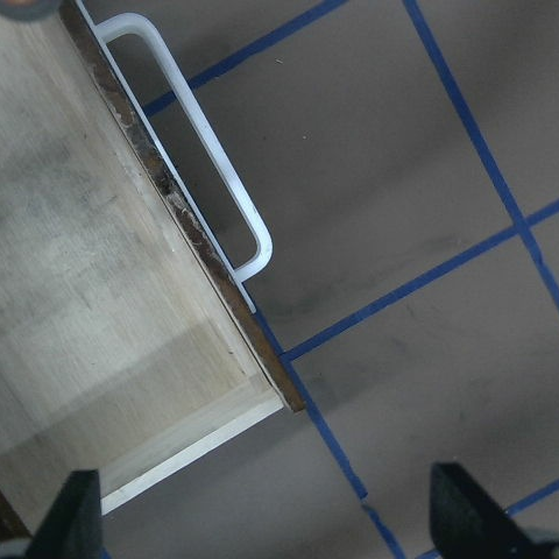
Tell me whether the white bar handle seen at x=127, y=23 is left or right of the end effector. Left
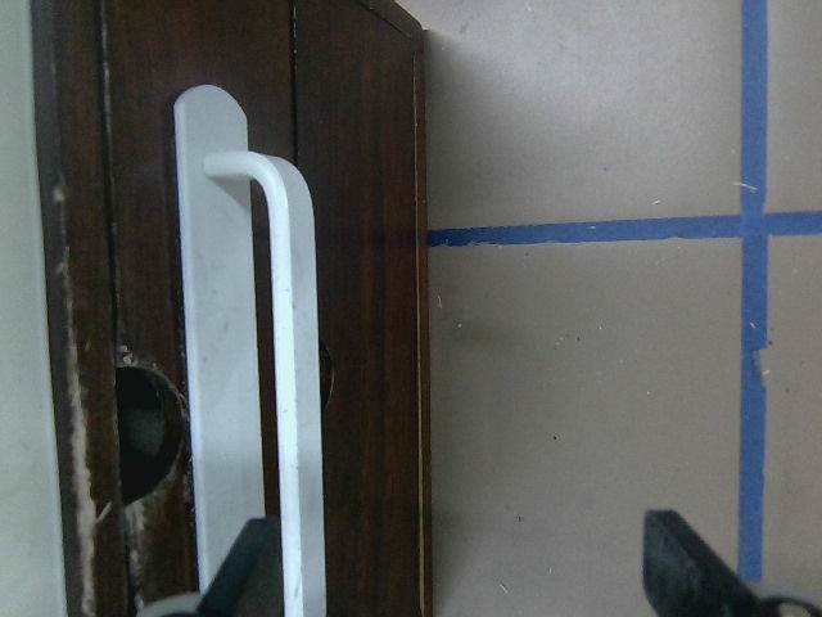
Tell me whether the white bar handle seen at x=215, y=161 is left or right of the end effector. Left
